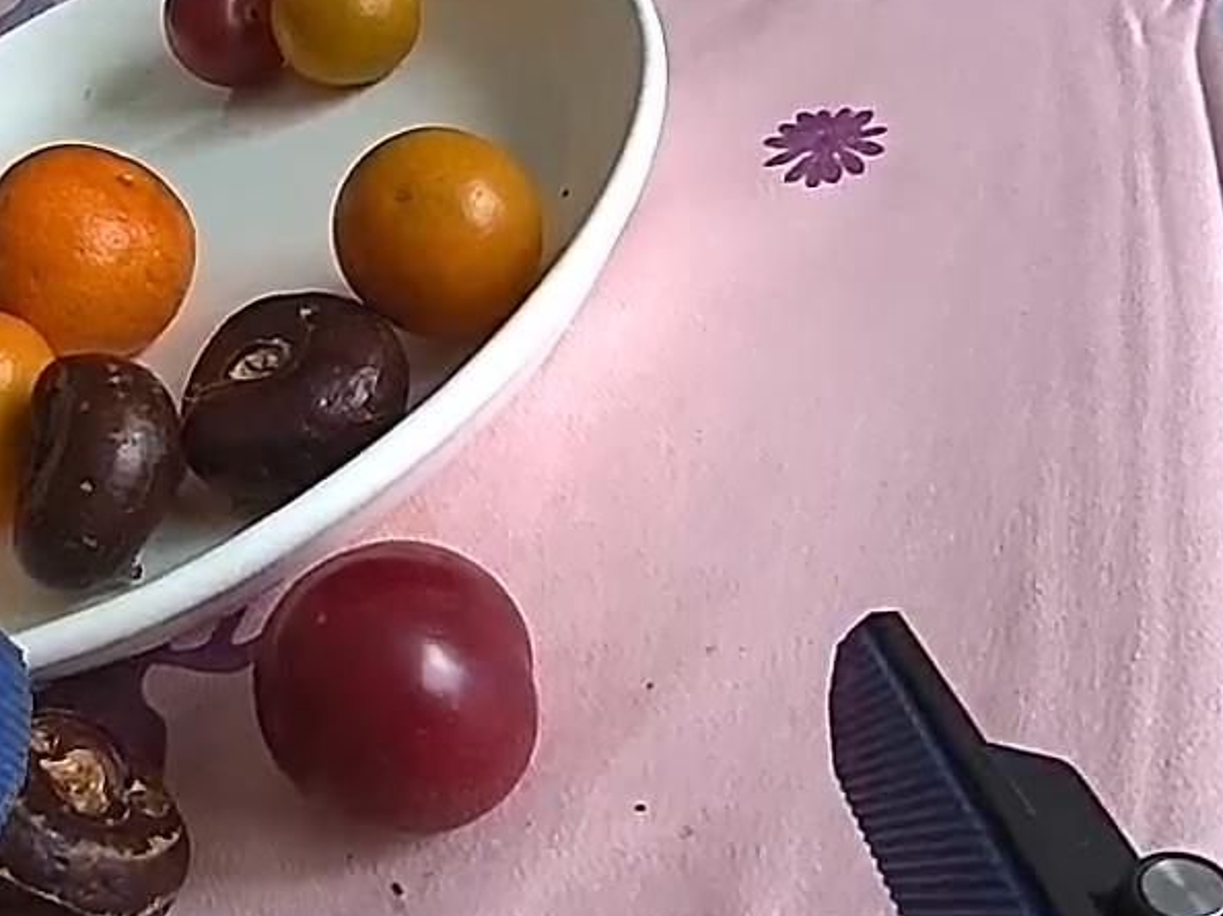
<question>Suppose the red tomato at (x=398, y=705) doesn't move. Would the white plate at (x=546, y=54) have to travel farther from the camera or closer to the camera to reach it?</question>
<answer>Closer</answer>
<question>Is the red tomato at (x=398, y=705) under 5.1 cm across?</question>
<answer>Yes</answer>
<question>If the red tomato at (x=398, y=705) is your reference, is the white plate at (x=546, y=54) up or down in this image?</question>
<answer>Up</answer>
